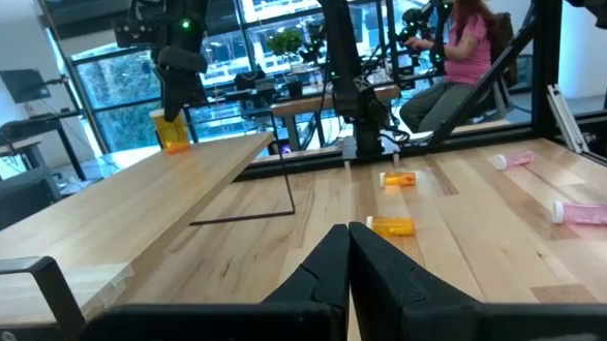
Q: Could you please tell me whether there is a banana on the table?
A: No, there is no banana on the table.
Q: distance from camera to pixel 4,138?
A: From where the picture was taken, pixel 4,138 is about 3.32 m away.
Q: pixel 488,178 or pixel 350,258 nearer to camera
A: In the depth comparison of pixel 488,178 and pixel 350,258, the closer one is pixel 350,258.
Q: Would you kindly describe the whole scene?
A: A wooden work surface has orange and pink bottles with white caps lying on it, with a dark gripper in the foreground and a raised wooden board on the left. Another black robot arm is over the board, near an orange object. Behind the table, a person in a pink top sits in a room with large windows and a green plant.
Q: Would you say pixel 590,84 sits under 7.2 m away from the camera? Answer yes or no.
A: Yes.
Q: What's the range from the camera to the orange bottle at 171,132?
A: The z-distance from the camera to the orange bottle at 171,132 is 0.50 m.
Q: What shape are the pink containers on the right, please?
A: Cylindrical.
